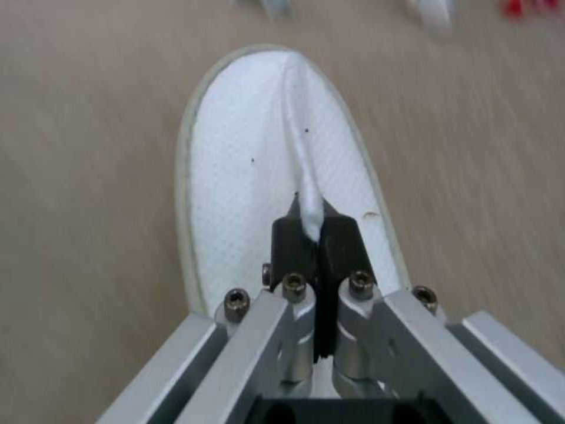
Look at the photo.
please estimate depth for the spot at pixel (x=140, y=167)
A rough figure will do. Answer: 214 millimetres.
The spot at pixel (x=67, y=327): more than 200 millimetres from the lens or not? (Y/N) Answer: N.
Tell me which of the spot at pixel (x=428, y=218) and the spot at pixel (x=505, y=47) is more distant from the lens. Answer: The spot at pixel (x=505, y=47).
depth from camera for the spot at pixel (x=93, y=356)
A rough figure will do. Answer: 141 millimetres.
depth from camera for the spot at pixel (x=3, y=93)
A rough figure will do. Answer: 242 millimetres.
In this picture, how far from the camera is the spot at pixel (x=397, y=202)? A rough figure will do. Answer: 223 millimetres.
